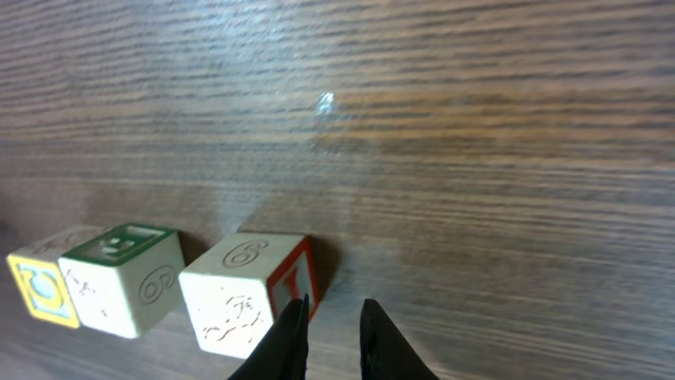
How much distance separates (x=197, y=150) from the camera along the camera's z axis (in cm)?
12.1

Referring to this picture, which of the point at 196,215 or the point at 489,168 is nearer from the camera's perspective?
the point at 489,168

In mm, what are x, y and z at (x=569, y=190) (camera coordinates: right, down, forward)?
(59, 0, 86)

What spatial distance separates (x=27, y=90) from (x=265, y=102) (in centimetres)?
11.2

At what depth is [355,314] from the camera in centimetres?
12.2

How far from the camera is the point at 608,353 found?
96mm

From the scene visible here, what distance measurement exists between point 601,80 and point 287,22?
0.08m

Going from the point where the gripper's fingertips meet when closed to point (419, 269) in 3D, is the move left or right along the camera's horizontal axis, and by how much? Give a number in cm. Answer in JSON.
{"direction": "right", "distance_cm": 2.7}

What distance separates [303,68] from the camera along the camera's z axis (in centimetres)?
9.8

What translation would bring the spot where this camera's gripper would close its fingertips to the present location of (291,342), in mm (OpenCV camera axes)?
(-8, -4, -26)

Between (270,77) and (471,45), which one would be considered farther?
(270,77)

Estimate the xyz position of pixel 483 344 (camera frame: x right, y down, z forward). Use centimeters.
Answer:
(4.8, 5.0, 10.9)

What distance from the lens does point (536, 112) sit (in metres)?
0.08

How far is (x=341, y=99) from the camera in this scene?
0.320 feet

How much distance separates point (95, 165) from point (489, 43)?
0.15m

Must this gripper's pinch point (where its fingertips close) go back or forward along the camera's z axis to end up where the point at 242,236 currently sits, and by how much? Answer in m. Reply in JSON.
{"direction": "forward", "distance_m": 0.026}

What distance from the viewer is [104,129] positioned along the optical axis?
0.13 metres

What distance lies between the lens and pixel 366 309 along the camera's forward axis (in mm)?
85

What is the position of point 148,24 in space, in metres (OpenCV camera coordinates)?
(-0.061, -0.054, 0.111)

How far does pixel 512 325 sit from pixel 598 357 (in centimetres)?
2.4

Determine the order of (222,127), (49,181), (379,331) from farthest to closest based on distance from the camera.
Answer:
1. (49,181)
2. (222,127)
3. (379,331)

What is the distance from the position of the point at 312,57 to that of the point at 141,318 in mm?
108

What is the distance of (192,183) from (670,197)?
14.0 cm

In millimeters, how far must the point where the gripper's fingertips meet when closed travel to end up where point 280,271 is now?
20

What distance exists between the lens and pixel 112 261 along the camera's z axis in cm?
11.7

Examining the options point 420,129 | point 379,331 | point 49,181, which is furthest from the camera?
point 49,181

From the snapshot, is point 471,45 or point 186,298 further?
point 186,298
